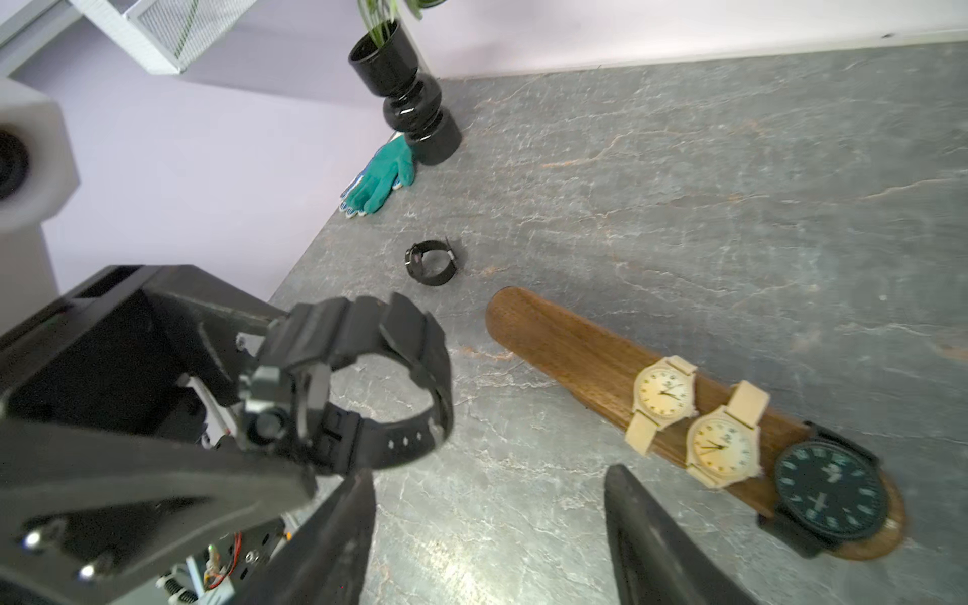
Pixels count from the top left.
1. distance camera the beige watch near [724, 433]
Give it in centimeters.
It's about 18.3 cm away.
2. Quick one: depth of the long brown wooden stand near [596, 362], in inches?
Close to 9.3 in.
